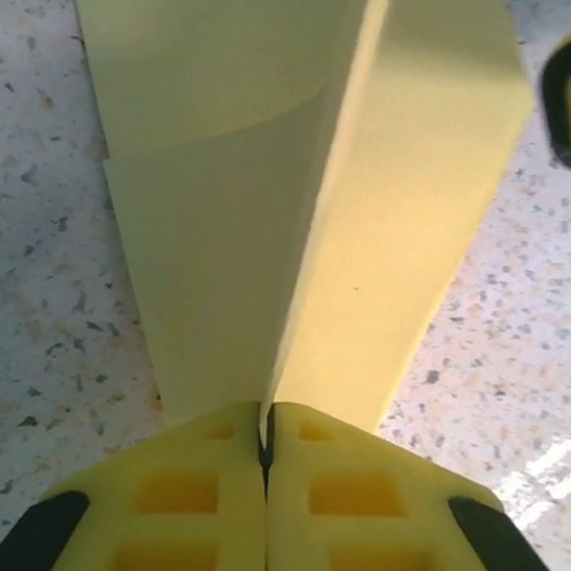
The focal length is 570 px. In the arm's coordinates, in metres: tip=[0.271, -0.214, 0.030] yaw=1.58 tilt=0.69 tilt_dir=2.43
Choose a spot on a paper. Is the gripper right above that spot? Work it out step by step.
Paper: at (232, 97)
Spot straight below the gripper: (233, 410)
Offset right in the picture: about 0.001 m
Offset up in the picture: about 0.059 m
Picture right, in the arm's axes = (cos(yaw), sin(yaw)) = (cos(1.58), sin(1.58)) = (-0.009, 1.000)
Picture up, in the arm's axes = (-sin(yaw), cos(yaw)) = (-1.000, -0.009)
Move = offset right * picture right + offset up * picture up = 0.001 * (-0.009, 1.000) + 0.059 * (-1.000, -0.009) = (-0.059, 0.000) m
Goal = tip + move = (0.271, -0.214) + (-0.059, 0.000) = (0.212, -0.214) m
Length of the move = sqrt((-0.059)^2 + 0.000^2) = 0.059 m
Lined up (within 0.02 m)? 0.059 >= 0.02, so no
